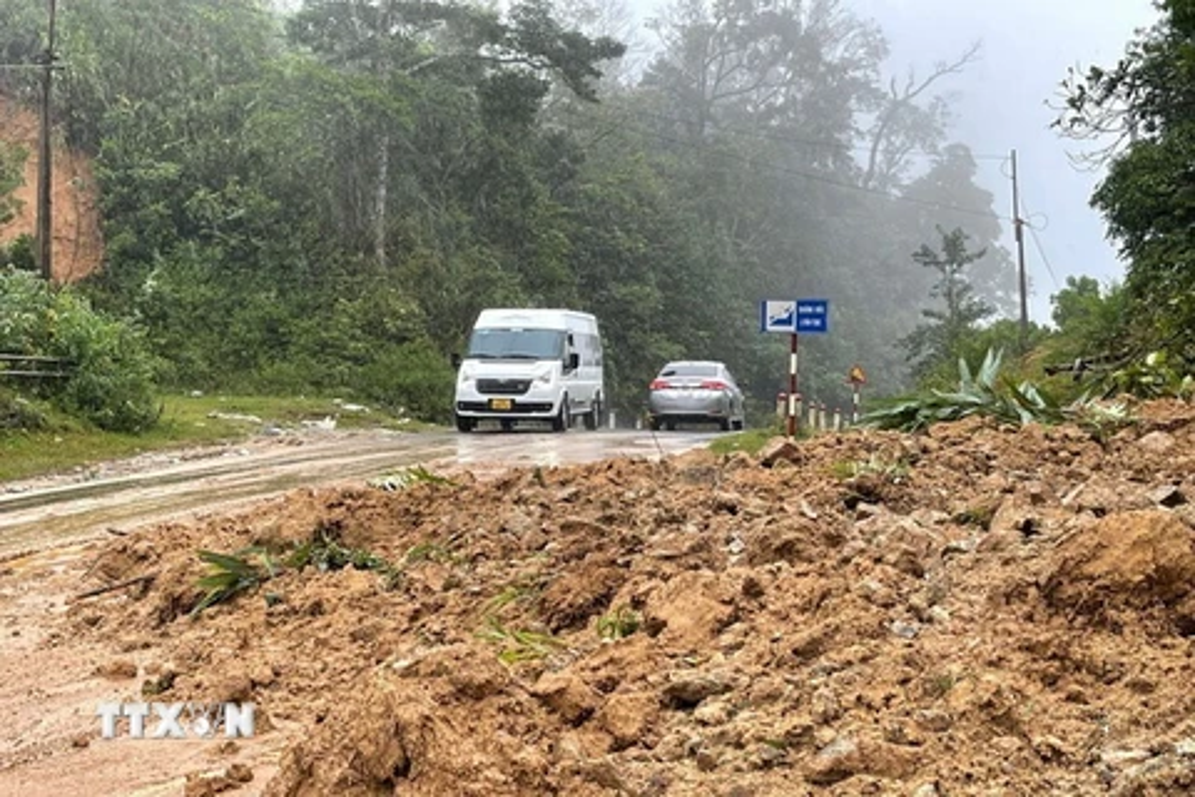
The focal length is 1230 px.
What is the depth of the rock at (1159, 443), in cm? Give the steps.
Endpoints: (1138, 441), (1175, 441)
Real span ≈ 20.0 cm
Apparent span = 1175 - 1138 = 37 px
Distance = focal length * real span / apparent span = 1230 * 20.0 / 37 = 664.9 cm
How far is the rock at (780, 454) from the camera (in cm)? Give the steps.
Endpoints: (759, 456), (800, 449)
Real span ≈ 27.0 cm
Apparent span = sqrt((800 - 759)^2 + (456 - 449)^2) = 42 px
Distance = focal length * real span / apparent span = 1230 * 27.0 / 42 = 790.7 cm
